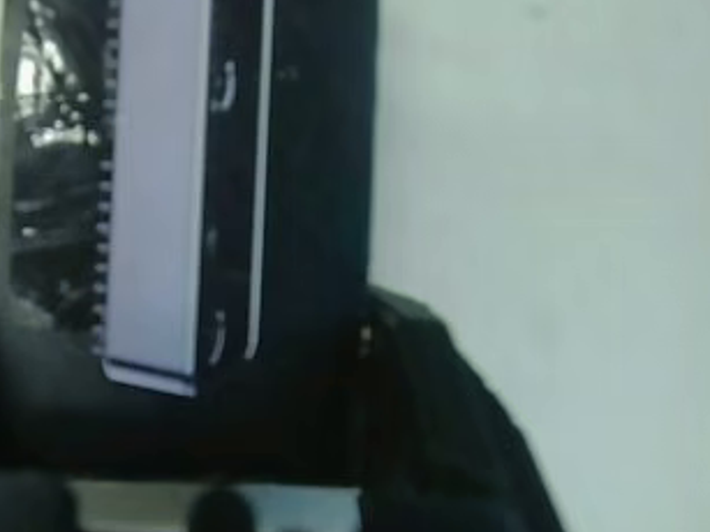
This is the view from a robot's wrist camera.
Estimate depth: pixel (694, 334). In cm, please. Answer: 17.0 centimetres.
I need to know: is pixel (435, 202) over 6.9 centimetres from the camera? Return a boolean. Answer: True
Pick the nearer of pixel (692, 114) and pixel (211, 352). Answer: Pixel (211, 352).
